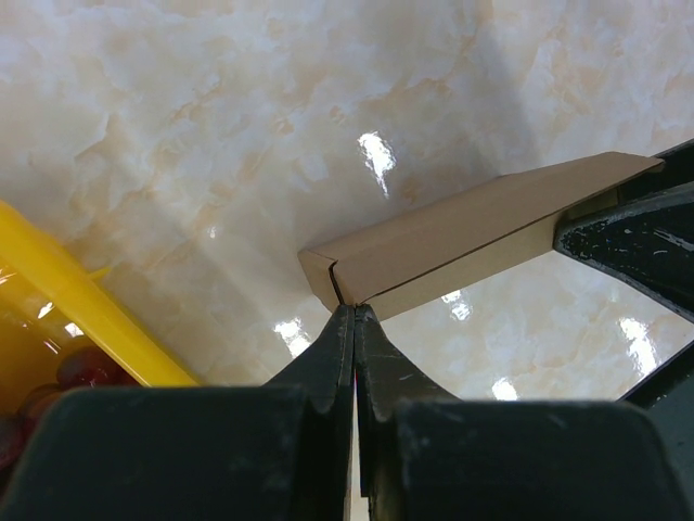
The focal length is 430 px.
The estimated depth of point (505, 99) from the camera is 9.9 inches.
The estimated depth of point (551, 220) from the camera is 6.7 inches.
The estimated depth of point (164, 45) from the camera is 8.0 inches.
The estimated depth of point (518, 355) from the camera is 10.8 inches.
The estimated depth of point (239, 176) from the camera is 8.6 inches.
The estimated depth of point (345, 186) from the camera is 9.2 inches.
